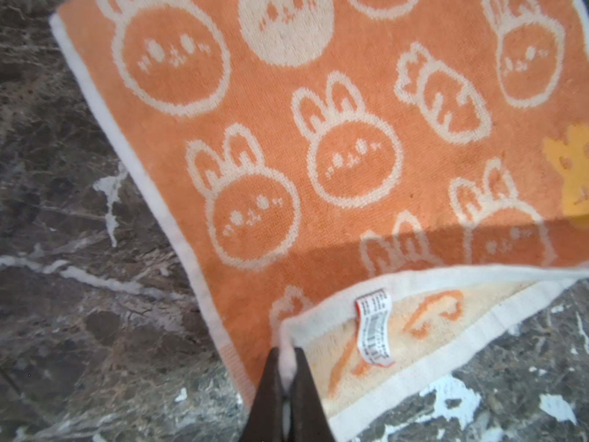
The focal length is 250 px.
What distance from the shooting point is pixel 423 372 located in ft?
0.463

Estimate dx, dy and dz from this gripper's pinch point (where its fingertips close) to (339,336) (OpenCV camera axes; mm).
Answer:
(28, 4, 33)

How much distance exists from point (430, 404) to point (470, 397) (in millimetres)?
25

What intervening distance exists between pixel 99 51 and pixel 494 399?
27.5cm

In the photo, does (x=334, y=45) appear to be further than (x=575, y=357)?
No

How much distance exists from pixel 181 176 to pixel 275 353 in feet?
0.284

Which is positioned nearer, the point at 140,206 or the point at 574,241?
the point at 140,206

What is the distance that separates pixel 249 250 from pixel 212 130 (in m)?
0.058

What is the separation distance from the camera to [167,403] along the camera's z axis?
12.5 cm

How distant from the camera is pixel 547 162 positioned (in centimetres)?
14.1

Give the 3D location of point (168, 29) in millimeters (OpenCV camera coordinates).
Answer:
(-61, -86, 116)

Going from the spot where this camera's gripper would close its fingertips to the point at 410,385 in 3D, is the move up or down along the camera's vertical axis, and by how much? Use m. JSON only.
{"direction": "down", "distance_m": 0.034}

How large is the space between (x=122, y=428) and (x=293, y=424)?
11.2cm

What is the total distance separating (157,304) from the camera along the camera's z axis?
12.4cm

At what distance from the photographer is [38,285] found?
117mm

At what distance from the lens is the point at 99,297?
12.0 centimetres

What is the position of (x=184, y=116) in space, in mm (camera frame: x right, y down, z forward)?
(-54, -47, 118)

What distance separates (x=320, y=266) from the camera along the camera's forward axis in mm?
127

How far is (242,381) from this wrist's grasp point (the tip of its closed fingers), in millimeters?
47

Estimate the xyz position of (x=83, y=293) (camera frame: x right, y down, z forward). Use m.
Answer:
(-0.106, 0.034, 0.119)

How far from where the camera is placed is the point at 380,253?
130mm

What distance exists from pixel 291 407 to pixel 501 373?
0.490 ft

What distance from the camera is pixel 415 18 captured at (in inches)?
5.19

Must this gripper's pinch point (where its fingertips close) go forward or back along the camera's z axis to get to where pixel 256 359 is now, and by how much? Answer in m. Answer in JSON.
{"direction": "forward", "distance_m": 0.031}
